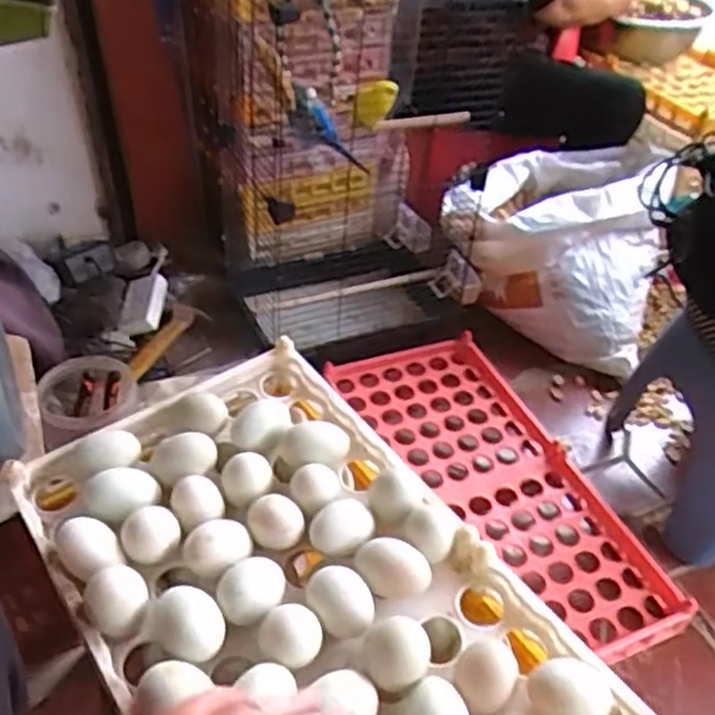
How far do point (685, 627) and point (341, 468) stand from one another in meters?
0.62

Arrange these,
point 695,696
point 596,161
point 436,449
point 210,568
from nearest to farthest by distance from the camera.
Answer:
point 210,568, point 695,696, point 436,449, point 596,161

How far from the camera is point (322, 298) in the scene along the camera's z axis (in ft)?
3.96

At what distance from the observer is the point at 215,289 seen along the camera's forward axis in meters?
1.37

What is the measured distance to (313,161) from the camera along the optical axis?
127.3cm

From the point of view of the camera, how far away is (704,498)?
107.0cm

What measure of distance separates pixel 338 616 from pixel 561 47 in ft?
4.60

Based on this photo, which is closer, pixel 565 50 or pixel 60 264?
pixel 60 264

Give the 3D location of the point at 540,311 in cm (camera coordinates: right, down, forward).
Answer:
(35.1, -8.7, 138.0)

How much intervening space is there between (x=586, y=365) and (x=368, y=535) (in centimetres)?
90.1

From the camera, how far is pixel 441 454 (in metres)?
1.17

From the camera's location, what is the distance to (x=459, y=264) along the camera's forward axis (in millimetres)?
1293

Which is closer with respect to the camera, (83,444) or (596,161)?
(83,444)

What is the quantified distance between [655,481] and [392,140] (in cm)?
91.1

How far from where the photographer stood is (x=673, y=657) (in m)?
0.95

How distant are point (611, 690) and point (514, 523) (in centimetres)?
57.9

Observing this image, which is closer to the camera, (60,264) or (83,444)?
(83,444)

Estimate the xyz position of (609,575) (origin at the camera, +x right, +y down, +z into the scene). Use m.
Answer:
(0.355, 0.307, 1.014)

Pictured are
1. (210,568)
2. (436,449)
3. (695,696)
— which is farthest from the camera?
(436,449)

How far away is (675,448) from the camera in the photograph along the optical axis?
1.25m

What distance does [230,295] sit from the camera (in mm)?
1365

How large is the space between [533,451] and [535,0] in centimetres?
84.7

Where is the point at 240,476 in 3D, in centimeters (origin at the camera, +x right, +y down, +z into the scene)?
(-10.0, 10.2, 61.7)
